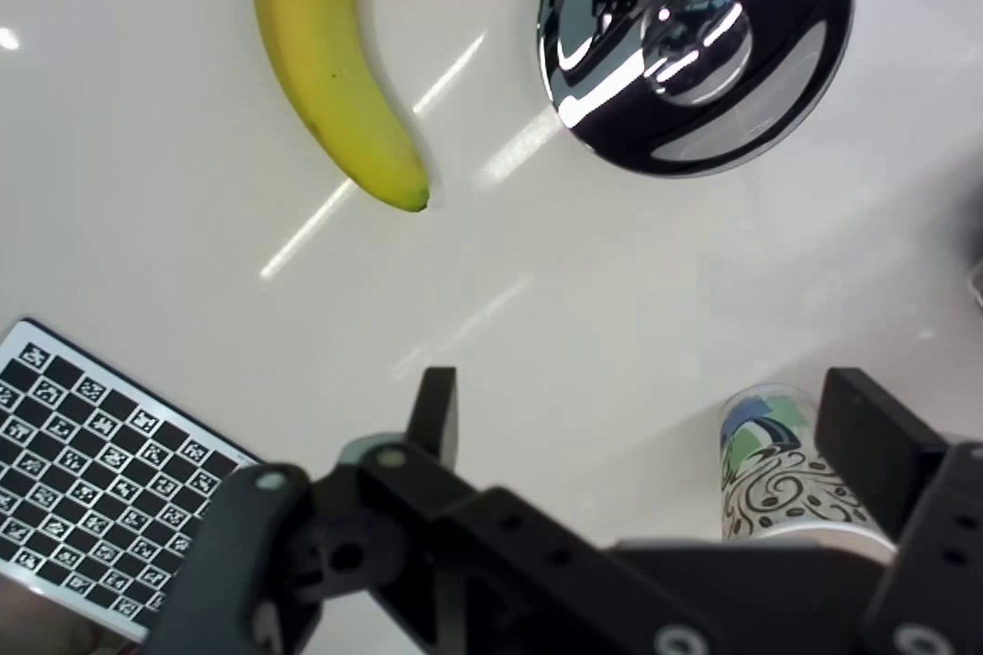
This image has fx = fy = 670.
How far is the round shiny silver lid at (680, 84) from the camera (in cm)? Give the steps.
Actual size ~ 12.5 cm
Edge pixels: (545, 84), (827, 84)
Size in pixels = 827 - 545 = 282 px
Distance from the camera = focal length * actual size / size in pixels = 670 * 12.5 / 282 = 29.7 cm
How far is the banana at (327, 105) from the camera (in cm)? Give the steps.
Actual size ~ 3.8 cm
Edge pixels: (300, 117), (377, 86)
Size in pixels = sqrt((377 - 300)**2 + (117 - 86)**2) = 83 px
Distance from the camera = focal length * actual size / size in pixels = 670 * 3.8 / 83 = 30.7 cm
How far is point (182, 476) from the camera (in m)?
0.51
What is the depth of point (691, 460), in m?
0.45
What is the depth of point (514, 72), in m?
0.31
